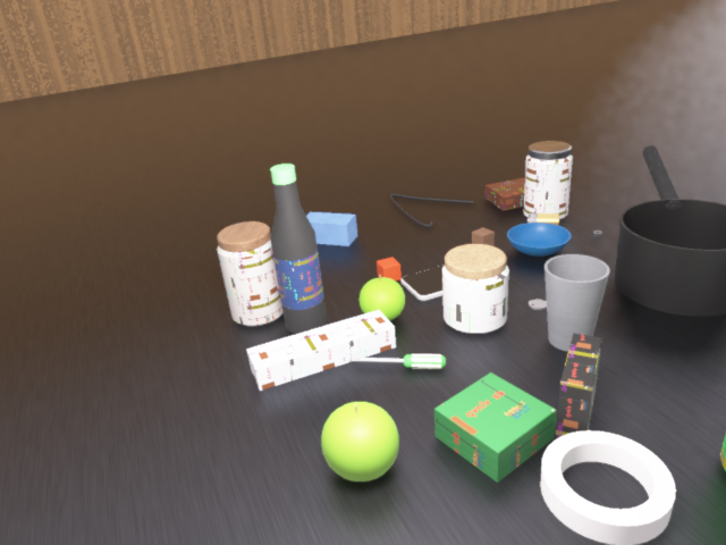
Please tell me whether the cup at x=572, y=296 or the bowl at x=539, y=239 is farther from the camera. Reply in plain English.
The bowl lies farther out.
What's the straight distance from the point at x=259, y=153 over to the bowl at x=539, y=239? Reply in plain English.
Estimated: 36.2 inches.
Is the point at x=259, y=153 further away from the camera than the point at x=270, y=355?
yes
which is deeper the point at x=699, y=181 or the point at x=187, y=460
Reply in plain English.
The point at x=699, y=181 is farther.
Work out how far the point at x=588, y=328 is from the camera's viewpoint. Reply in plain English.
About 27.9 inches from the camera.
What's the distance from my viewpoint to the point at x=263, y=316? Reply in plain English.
Around 32.5 inches.
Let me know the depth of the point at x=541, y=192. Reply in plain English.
About 40.8 inches.
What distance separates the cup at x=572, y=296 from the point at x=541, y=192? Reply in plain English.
Looks like 15.6 inches.
